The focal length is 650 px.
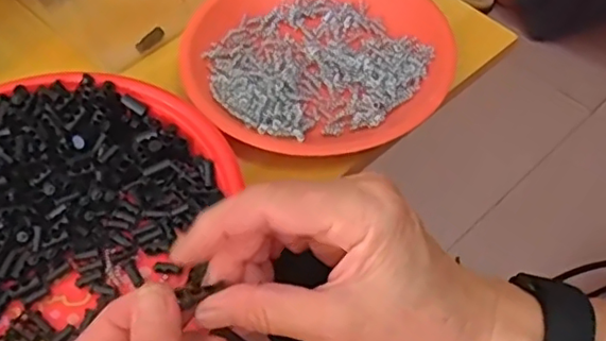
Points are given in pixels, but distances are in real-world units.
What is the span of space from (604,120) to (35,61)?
95.3 cm

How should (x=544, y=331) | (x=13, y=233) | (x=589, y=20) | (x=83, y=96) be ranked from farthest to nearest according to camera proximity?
(x=589, y=20)
(x=83, y=96)
(x=13, y=233)
(x=544, y=331)

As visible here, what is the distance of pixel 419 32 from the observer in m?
0.49

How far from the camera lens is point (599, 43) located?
3.891 ft

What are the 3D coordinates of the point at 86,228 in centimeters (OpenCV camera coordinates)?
(-13.2, 3.6, 40.1)

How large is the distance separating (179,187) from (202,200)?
0.058ft

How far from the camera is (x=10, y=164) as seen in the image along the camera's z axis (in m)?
0.41

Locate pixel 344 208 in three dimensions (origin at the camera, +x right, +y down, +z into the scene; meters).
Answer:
(0.016, 0.015, 0.251)

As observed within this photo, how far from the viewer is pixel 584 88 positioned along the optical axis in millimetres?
1150

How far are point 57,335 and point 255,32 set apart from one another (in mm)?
265

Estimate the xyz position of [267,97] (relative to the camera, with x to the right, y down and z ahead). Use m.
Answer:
(-0.024, -0.052, 0.457)

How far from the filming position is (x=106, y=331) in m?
0.27

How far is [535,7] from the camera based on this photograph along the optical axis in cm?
121.4

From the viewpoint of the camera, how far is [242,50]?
49.7 centimetres

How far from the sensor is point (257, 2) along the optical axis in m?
0.52

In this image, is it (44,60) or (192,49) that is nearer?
(192,49)

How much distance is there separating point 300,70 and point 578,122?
0.81 metres

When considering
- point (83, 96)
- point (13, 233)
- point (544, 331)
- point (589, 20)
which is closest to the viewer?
point (544, 331)

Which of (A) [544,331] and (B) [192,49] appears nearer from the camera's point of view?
(A) [544,331]

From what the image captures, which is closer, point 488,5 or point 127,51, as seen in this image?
point 127,51

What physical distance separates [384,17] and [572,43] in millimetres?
820

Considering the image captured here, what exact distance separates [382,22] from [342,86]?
76 mm

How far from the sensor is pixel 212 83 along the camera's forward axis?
465 mm
